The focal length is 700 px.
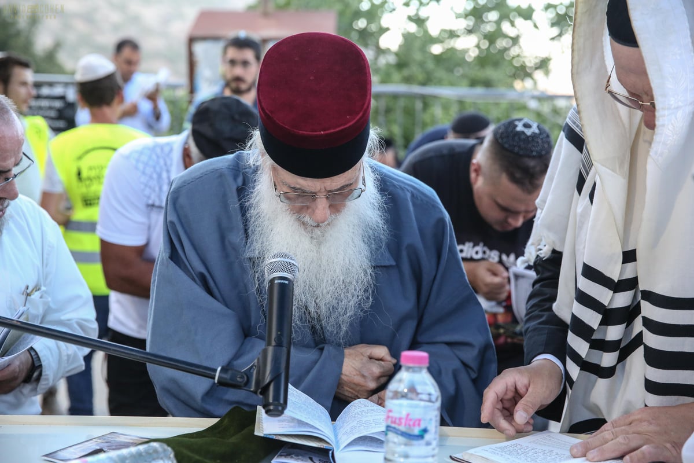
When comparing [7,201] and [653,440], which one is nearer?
[653,440]

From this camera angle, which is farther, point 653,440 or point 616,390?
point 616,390

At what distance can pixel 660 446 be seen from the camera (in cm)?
174

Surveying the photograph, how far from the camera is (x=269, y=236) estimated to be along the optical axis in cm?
240

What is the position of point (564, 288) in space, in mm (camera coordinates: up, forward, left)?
(-185, 2266, -709)

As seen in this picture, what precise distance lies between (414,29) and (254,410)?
33.8 ft

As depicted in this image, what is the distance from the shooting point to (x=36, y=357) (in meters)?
2.52

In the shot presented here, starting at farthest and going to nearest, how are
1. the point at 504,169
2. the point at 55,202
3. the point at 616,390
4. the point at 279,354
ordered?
the point at 55,202
the point at 504,169
the point at 616,390
the point at 279,354

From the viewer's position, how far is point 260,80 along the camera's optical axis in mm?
2266

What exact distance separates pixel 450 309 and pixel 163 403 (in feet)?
3.38

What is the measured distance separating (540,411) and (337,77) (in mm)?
1271

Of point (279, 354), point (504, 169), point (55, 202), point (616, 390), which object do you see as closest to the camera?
point (279, 354)

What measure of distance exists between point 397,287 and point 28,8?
16.6 feet

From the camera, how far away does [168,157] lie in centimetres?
374

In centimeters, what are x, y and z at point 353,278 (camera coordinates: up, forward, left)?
(-16, 244, -2)

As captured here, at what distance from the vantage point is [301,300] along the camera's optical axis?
2.45m

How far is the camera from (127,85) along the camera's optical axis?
24.3 ft

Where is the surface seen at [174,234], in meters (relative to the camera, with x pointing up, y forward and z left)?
(-0.01, 2.38, 0.59)

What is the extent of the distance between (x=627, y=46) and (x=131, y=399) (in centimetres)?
300

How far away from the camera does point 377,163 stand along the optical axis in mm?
2672

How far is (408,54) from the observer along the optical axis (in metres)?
11.5

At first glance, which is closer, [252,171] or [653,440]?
[653,440]

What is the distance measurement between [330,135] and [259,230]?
0.45m
